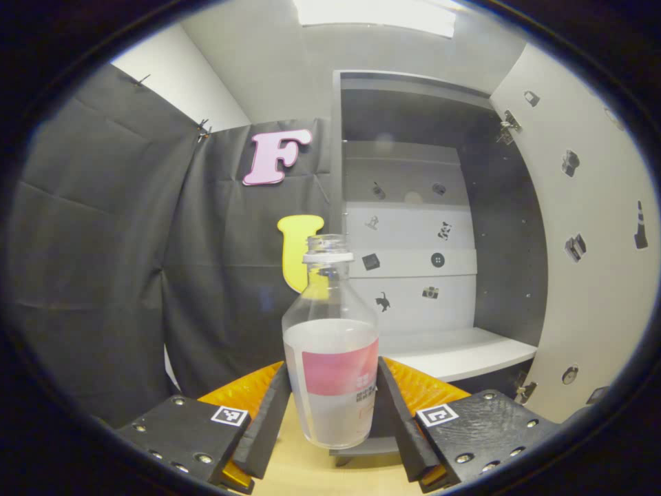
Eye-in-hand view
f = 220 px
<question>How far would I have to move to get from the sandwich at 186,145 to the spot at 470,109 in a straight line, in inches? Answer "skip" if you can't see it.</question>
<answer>skip</answer>
<question>Find the distance between the spot at 414,316 and the open cabinet at 438,276. (Unit: inches)
Answer "skip" if you can't see it.</question>
<answer>roughly 5.3 inches</answer>
<question>Can you tell how far the spot at 383,159 is from the camera, in inches?</question>
<answer>roughly 24.3 inches</answer>
<question>How much is the distance from the spot at 516,187 to the spot at 447,331, in inches?</question>
<answer>roughly 17.0 inches</answer>
